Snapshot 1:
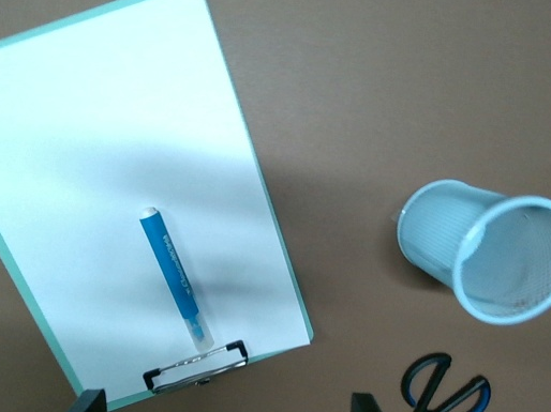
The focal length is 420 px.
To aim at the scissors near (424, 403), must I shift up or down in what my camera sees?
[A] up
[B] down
[B]
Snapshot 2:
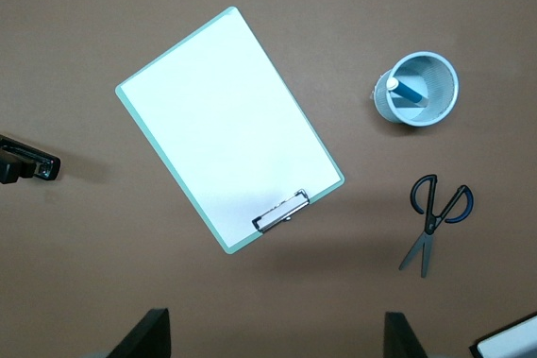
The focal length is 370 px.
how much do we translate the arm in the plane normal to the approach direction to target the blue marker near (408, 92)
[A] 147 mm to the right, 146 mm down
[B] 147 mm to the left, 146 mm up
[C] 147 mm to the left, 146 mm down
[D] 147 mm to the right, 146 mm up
[D]
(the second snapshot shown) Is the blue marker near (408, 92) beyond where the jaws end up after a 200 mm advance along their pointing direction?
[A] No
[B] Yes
[B]
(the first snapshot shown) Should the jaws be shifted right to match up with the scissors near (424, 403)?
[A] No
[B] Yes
[B]
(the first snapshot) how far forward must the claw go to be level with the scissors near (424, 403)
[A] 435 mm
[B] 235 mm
[B]
